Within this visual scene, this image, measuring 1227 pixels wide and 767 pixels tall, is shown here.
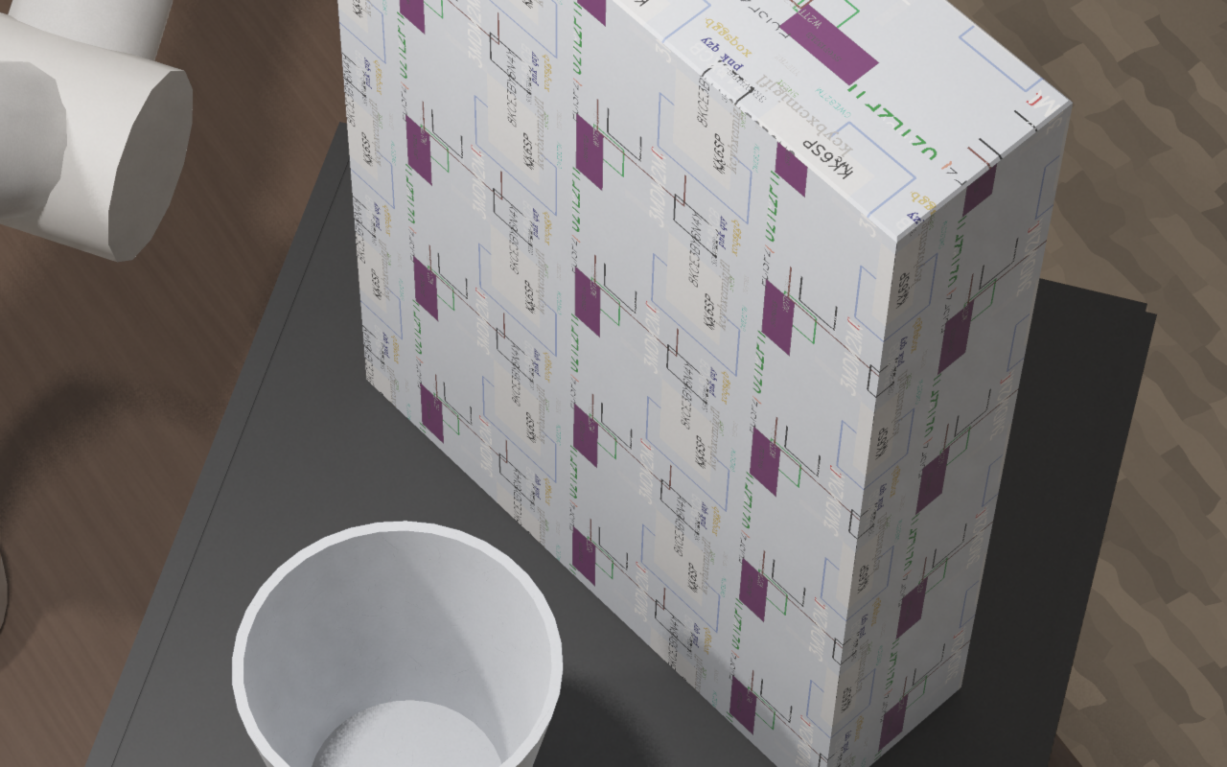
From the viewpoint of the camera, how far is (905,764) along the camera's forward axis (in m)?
1.113

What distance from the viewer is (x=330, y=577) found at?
106.8 cm

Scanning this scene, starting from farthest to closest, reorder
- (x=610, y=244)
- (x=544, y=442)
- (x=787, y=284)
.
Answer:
(x=544, y=442), (x=610, y=244), (x=787, y=284)

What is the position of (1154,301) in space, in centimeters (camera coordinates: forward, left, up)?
(250.7, -35.5, 5.4)

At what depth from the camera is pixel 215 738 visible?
111.4 cm

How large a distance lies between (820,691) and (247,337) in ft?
1.783

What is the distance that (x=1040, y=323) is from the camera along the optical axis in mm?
1196

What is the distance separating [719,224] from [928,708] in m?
0.241

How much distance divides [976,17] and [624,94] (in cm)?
173.6

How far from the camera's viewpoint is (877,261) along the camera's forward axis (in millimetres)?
875

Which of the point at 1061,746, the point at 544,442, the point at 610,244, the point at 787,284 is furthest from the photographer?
the point at 1061,746

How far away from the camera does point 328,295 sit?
1198 mm

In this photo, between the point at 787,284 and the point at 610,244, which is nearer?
the point at 787,284

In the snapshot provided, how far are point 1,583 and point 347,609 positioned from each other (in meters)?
0.410

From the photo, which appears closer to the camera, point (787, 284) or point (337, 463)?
point (787, 284)

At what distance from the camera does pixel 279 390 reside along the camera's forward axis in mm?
1179

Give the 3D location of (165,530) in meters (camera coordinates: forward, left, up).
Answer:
(1.496, 0.175, -0.058)

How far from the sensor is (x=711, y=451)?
1.011m

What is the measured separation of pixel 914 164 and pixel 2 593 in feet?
2.215

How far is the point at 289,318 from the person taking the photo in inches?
46.98

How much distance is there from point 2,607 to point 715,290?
0.586 meters

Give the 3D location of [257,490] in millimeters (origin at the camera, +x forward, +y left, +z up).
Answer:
(1160, 108, -32)

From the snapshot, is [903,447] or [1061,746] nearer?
[903,447]
